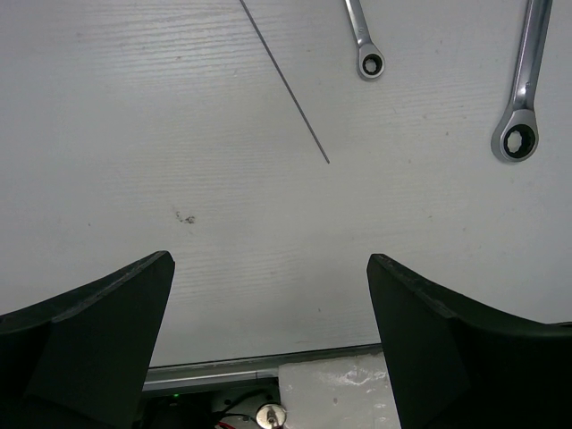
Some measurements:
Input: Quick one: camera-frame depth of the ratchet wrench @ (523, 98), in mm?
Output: approximately 293mm
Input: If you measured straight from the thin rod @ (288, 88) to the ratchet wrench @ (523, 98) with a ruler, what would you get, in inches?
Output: approximately 7.9in
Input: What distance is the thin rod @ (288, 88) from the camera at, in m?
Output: approximately 0.282m
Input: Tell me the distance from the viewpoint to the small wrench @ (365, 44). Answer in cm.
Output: approximately 27.5cm
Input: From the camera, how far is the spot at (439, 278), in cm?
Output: approximately 32.5cm
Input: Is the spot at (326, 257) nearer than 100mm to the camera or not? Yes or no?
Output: no
